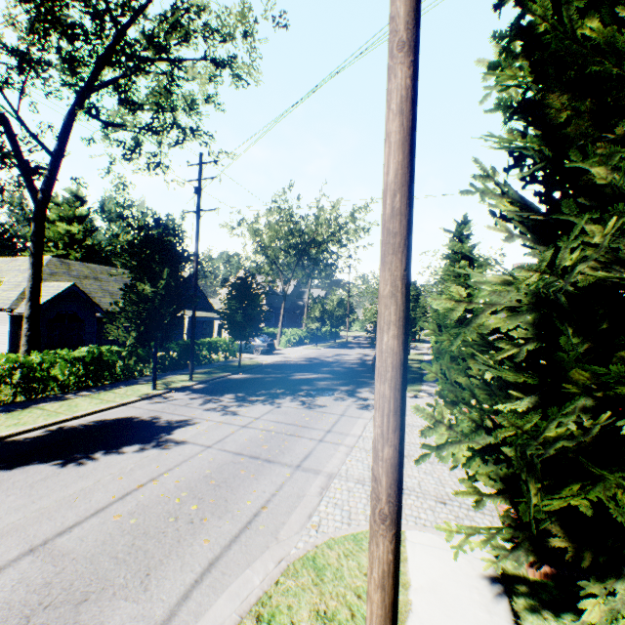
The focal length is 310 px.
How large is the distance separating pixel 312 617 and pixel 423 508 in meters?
3.24

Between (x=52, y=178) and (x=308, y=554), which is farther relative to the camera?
(x=52, y=178)

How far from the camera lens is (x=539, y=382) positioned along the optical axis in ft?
11.1

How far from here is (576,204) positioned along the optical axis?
3467 mm

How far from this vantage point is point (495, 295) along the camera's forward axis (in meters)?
3.34

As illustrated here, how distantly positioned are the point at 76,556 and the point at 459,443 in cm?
579

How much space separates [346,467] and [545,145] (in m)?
7.37

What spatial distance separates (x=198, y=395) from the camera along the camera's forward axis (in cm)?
1395

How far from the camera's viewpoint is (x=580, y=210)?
136 inches

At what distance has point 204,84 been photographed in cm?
1812

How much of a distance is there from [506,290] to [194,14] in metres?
21.2

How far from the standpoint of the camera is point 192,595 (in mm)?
4145

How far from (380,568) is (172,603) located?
364cm

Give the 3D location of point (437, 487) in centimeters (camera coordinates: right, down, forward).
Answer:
(279, 392, 700)

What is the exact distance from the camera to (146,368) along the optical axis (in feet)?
59.0

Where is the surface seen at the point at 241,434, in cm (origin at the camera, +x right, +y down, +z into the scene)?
(-220, 378, 970)

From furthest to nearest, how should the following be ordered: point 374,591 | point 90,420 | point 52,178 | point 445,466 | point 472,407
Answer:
point 52,178, point 90,420, point 445,466, point 472,407, point 374,591

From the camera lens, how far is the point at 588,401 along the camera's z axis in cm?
323

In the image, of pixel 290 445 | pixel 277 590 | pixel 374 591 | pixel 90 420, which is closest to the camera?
pixel 374 591

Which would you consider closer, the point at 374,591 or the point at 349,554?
the point at 374,591

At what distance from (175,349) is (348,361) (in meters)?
13.8

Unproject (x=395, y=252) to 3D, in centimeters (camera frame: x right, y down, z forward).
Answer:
(55, -40, 207)

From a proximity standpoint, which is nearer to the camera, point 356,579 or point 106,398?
point 356,579
